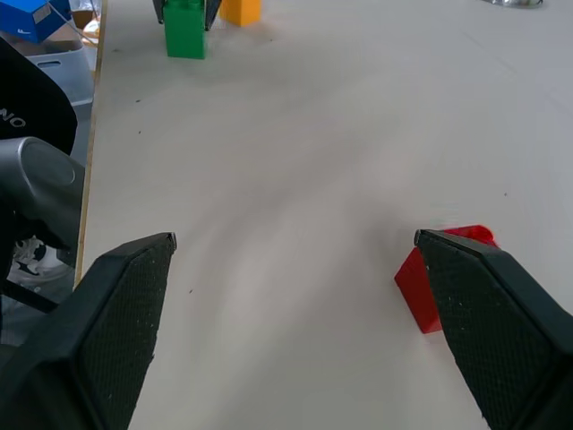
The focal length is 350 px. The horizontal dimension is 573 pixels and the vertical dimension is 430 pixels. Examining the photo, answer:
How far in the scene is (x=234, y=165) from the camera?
8.76 inches

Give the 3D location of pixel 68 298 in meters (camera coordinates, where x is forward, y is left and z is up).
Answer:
(0.063, 0.039, -0.015)

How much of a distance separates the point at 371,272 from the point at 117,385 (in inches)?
5.45

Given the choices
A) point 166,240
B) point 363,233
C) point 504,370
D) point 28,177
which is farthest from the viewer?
point 28,177

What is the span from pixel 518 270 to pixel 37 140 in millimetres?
470

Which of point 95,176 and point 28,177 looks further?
point 28,177

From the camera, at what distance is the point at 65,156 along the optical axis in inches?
17.17

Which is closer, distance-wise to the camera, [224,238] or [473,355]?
[473,355]

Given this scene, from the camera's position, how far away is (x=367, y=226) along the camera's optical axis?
0.201m

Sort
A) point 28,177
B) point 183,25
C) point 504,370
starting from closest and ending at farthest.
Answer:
point 504,370
point 183,25
point 28,177

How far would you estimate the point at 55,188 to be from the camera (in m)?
0.399

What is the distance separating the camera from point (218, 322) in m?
0.158

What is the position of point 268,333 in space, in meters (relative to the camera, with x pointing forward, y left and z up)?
(0.157, 0.007, -0.053)

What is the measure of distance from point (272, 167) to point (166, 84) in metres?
0.121

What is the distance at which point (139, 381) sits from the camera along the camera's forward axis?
0.076 meters

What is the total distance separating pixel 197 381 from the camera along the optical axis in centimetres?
13.8

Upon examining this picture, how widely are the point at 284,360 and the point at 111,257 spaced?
0.098 meters

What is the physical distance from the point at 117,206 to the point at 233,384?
0.116 m

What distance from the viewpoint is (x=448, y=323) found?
0.087 m

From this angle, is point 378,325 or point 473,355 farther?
point 378,325

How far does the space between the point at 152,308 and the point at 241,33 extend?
324 mm

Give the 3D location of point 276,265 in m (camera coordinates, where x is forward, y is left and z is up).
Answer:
(0.179, 0.003, -0.026)

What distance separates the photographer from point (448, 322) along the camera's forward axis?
3.46 inches
